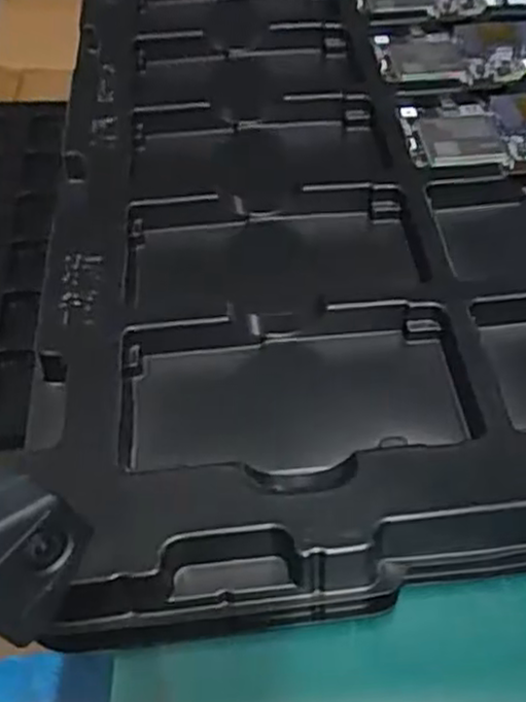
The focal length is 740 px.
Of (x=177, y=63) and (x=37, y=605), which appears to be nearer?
(x=37, y=605)

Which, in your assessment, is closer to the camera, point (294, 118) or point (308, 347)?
point (308, 347)

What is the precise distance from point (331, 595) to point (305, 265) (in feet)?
0.616

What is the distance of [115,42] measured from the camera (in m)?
0.493

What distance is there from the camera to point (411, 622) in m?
0.246

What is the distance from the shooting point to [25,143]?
993mm

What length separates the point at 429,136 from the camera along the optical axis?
1.339 feet

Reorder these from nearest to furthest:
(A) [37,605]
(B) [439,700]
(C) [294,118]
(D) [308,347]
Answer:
(A) [37,605] → (B) [439,700] → (D) [308,347] → (C) [294,118]

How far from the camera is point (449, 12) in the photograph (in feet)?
1.655

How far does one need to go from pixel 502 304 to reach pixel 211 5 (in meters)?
0.350

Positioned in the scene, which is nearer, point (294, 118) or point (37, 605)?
point (37, 605)

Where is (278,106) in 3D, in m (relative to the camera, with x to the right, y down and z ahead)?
(0.010, -0.135, 0.429)

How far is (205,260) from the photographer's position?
14.89 inches

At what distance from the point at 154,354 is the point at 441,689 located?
0.557 feet

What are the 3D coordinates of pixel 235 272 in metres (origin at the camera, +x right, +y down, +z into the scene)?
(-0.013, -0.038, 0.380)

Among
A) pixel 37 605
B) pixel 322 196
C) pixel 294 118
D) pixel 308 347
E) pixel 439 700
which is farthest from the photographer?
pixel 294 118

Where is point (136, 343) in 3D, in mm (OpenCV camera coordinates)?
(-50, -2, 309)

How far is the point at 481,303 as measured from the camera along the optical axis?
0.313 metres

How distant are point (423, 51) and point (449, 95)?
4.9cm

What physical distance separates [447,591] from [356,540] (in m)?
0.049

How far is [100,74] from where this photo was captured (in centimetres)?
45.5

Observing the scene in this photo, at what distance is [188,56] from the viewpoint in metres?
0.489

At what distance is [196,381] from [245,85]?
0.256 metres
